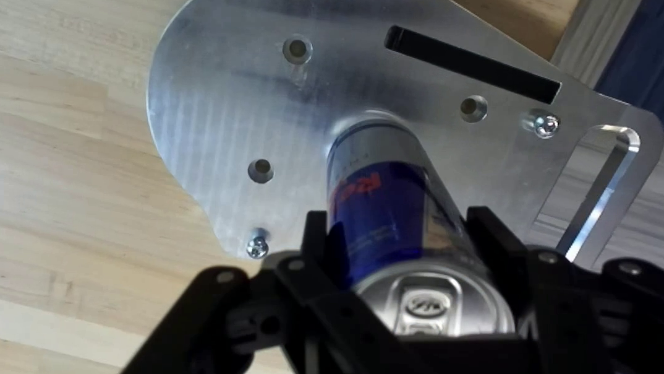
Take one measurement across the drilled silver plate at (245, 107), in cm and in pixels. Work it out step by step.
Physical span ≈ 27.9 cm
Opposite edges: (147, 107), (657, 120)
Span in pixels = sqrt((657 - 147)^2 + (120 - 107)^2) = 510 px
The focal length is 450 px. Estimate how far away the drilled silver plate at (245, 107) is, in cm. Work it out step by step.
Depth = focal length * physical span / span in pixels = 450 * 27.9 / 510 = 24.6 cm
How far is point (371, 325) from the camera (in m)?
0.088
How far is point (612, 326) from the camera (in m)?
0.118
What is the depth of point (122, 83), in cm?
26.0
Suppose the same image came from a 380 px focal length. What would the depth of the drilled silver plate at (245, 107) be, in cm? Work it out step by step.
Depth = focal length * physical span / span in pixels = 380 * 27.9 / 510 = 20.8 cm
